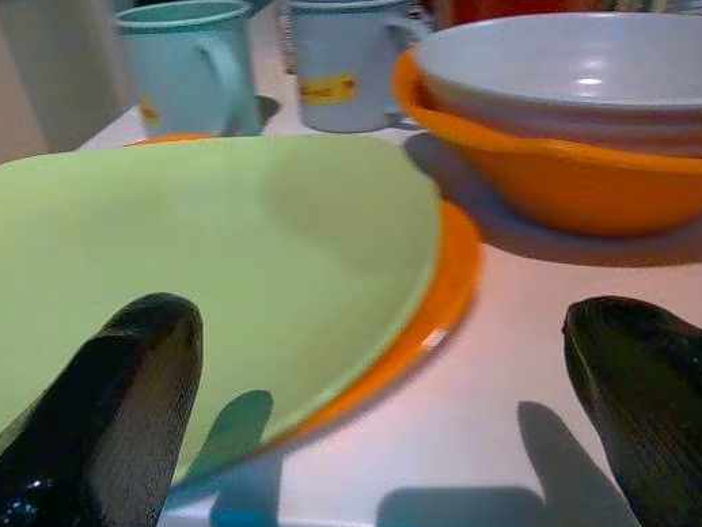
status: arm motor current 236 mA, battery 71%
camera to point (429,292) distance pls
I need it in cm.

17.7 centimeters or so.

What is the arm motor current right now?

236 mA

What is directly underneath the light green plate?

An orange plate is underneath it.

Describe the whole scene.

Colourful dishes are set out on a pale surface, with stacked plates on the left and stacked bowls on the right. Two mugs stand towards the back. Two dark gripper fingers reach in from the bottom of the view.

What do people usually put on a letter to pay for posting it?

A postage stamp

